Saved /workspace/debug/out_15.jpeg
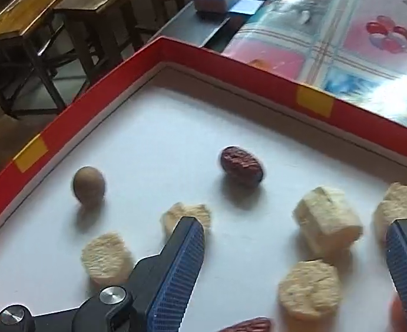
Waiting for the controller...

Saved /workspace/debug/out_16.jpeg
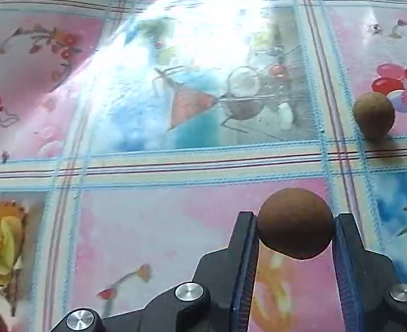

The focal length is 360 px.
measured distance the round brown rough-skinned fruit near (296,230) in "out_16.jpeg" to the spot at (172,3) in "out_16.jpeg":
22.5 cm
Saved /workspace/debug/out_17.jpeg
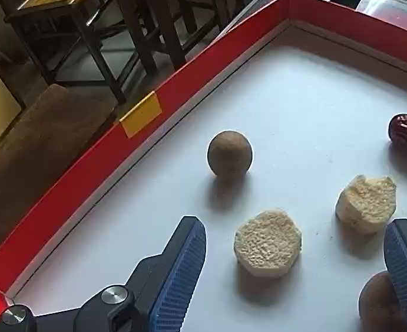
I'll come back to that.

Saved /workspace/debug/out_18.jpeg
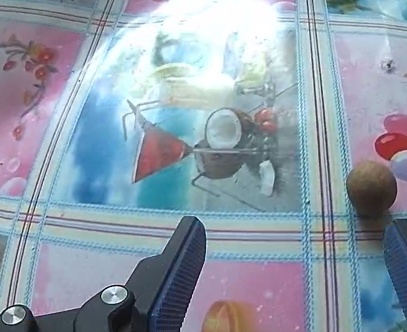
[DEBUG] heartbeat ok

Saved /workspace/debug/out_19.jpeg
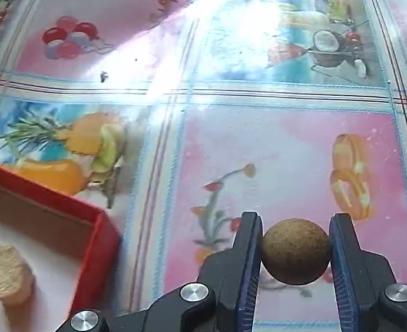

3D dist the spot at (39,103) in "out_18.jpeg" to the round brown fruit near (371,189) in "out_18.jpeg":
20.2 cm
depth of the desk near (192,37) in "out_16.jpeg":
24.2 cm
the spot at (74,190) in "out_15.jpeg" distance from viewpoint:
20.4 cm
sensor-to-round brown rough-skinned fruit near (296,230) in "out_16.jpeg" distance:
10.9 cm
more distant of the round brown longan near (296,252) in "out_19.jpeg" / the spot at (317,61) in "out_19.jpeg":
The spot at (317,61) in "out_19.jpeg"
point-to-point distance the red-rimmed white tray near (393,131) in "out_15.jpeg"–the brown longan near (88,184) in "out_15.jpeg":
18.1 cm
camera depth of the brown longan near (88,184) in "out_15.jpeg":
20.3 cm
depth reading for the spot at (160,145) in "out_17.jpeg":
20.1 cm
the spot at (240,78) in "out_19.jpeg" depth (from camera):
23.2 cm
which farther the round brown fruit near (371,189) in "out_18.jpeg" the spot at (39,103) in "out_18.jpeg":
The spot at (39,103) in "out_18.jpeg"
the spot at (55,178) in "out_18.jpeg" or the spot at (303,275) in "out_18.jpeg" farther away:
The spot at (55,178) in "out_18.jpeg"
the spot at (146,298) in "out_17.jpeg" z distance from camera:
8.5 cm
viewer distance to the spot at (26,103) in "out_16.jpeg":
23.6 cm
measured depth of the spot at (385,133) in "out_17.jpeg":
17.2 cm
